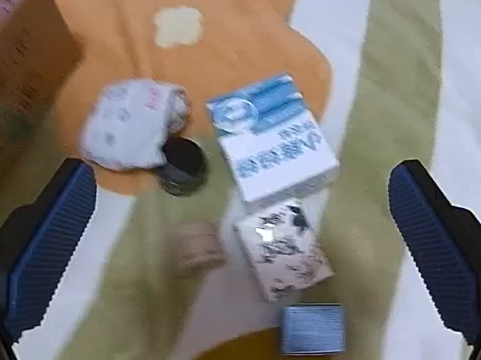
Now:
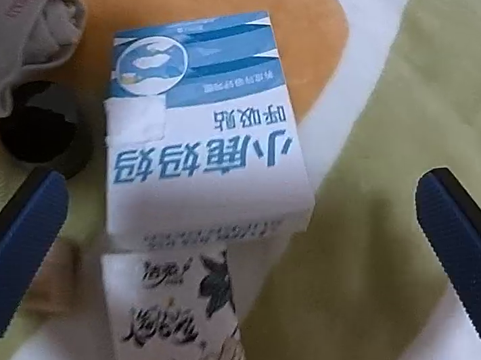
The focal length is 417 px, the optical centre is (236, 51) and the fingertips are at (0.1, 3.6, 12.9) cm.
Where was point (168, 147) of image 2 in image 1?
[260, 153]
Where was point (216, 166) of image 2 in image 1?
[288, 156]
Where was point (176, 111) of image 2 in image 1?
[260, 135]
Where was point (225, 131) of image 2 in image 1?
[287, 139]
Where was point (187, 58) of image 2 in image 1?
[254, 107]
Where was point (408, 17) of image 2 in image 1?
[365, 54]
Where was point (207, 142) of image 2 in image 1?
[280, 146]
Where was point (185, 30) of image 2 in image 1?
[246, 92]
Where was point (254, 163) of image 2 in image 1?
[306, 151]
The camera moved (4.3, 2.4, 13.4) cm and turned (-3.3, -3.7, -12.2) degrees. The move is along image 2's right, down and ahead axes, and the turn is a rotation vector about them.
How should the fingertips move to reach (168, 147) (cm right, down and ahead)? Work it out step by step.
Match in image 1: (260, 153)
Lens distortion: small
With the camera's turn undone = (260, 153) rotated by (3.3, 3.7, 12.2) degrees = (267, 134)
Disparity in x = 267 − 168 = 99 px
Pixels from centre = 267 − 236 = 31 px
Depth = (focal length × move right − pixels from centre × move ahead) ÷ disparity = (417 × 4.3 − 31 × 13.4) ÷ 99 = (1793.1 − 415.4) ÷ 99 = 1377.7 ÷ 99 = 13.9 cm
Right of the camera = (x − centre x) × depth ÷ focal length = (168 − 236) × 13.9 ÷ 417 = -2.3 cm
Down from the camera = (y − centre y) × depth ÷ focal length = (147 − 51) × 13.9 ÷ 417 = 3.2 cm
Offset = (right, down, depth) − fingertips = (-2.3, 3.2, 13.9) − (0.1, 3.6, 12.9) = (-2.4, -0.4, 1.0) cm
Between the fingers? maybe
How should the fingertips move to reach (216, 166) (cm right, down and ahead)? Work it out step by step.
Match in image 1: (288, 156)
Lens distortion: small
With the camera's turn undone = (288, 156) rotated by (3.3, 3.7, 12.2) degrees = (294, 143)
Disparity in x = 294 − 216 = 78 px
Pixels from centre = 294 − 236 = 58 px
Depth = (focal length × move right − pixels from centre × move ahead) ÷ disparity = (417 × 4.3 − 58 × 13.4) ÷ 78 = (1793.1 − 777.2) ÷ 78 = 1015.9 ÷ 78 = 13.0 cm
Right of the camera = (x − centre x) × depth ÷ focal length = (216 − 236) × 13.0 ÷ 417 = -0.6 cm
Down from the camera = (y − centre y) × depth ÷ focal length = (166 − 51) × 13.0 ÷ 417 = 3.6 cm
Offset = (right, down, depth) − fingertips = (-0.6, 3.6, 13.0) − (0.1, 3.6, 12.9) = (-0.7, 0.0, 0.1) cm
Between the fingers? yes
